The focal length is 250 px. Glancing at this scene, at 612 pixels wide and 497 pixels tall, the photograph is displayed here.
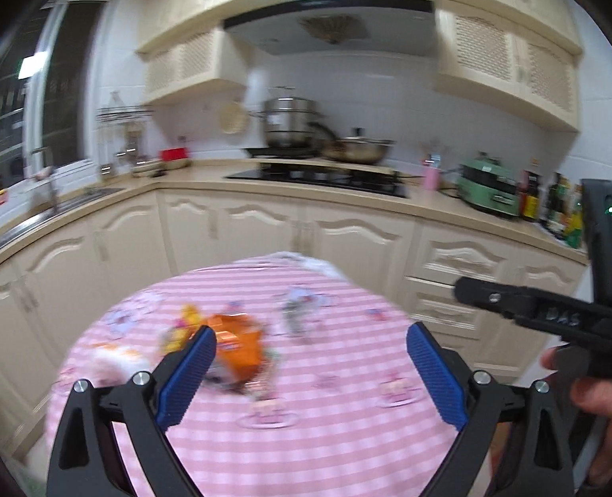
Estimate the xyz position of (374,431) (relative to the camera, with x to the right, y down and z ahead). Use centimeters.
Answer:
(7.0, 18.8, 19.4)

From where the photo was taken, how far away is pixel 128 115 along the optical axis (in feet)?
3.90

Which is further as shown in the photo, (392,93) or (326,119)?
(326,119)

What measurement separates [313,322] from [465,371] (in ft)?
0.98

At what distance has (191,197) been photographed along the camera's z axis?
104.0 cm

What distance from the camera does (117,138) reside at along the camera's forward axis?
1175 mm

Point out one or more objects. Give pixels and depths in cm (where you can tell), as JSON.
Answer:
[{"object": "small clear crinkled scrap", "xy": [295, 315]}, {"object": "blurred yellow wrapper", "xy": [185, 327], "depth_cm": 28.8}, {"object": "crumpled orange foil snack wrapper", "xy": [239, 347], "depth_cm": 25.9}, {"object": "pale white-orange packet", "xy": [117, 361], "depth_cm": 23.6}]

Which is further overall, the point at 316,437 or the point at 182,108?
the point at 182,108

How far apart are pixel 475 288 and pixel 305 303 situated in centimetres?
29.6

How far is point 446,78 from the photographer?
28.68 inches

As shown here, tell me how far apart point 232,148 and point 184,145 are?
49.2 cm

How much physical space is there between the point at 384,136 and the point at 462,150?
0.43 m

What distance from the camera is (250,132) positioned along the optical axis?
1.42 meters

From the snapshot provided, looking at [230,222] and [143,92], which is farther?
[143,92]

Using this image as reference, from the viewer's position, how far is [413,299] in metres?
0.85

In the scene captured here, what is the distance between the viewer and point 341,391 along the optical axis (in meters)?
0.25

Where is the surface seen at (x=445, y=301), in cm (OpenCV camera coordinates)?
(52.2, 19.3, 79.7)

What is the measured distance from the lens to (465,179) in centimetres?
83.6
